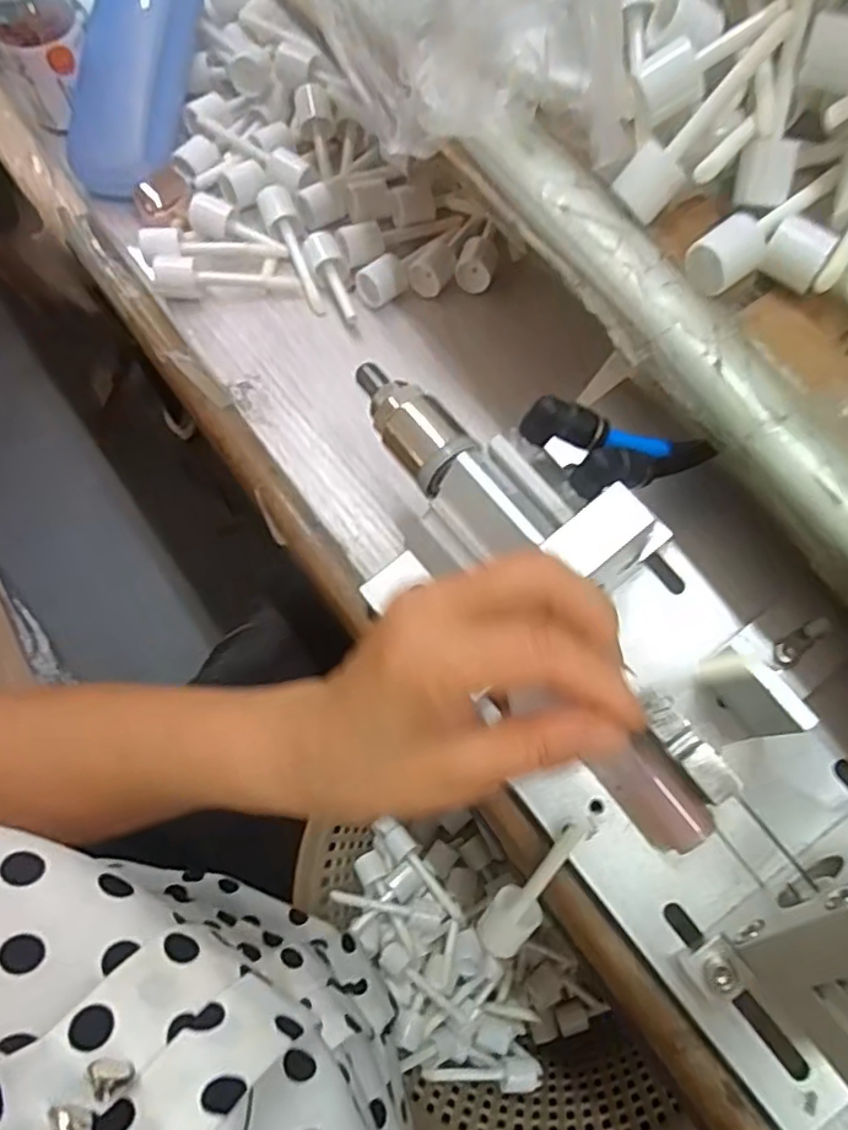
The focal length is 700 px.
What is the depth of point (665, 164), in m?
0.25
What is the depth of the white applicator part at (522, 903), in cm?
29.0
